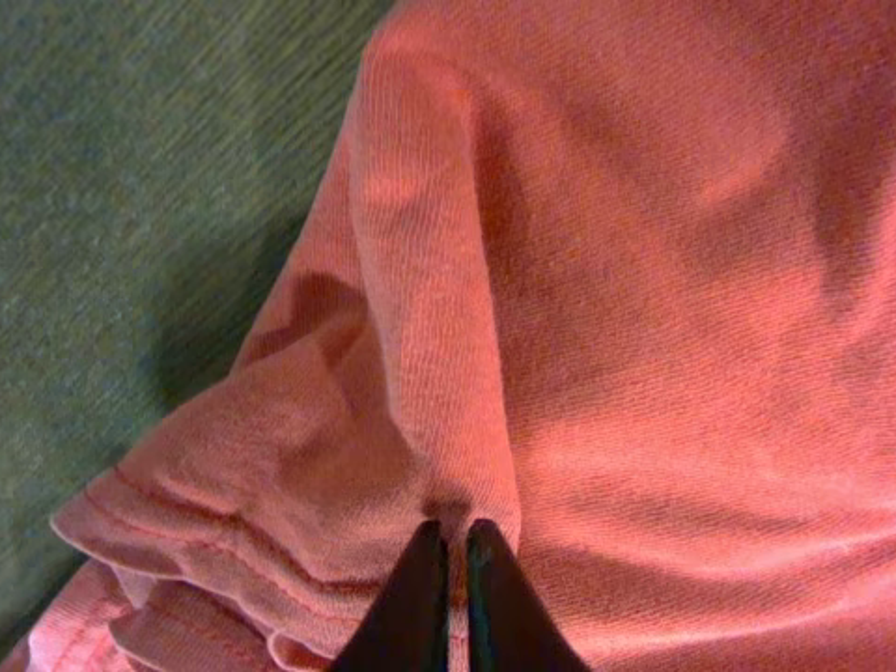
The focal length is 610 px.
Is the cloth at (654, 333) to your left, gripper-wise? no
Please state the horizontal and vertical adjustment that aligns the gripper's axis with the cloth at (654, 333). right 3.2 centimeters / up 3.0 centimeters
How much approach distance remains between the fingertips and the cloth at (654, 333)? 1.8 centimeters
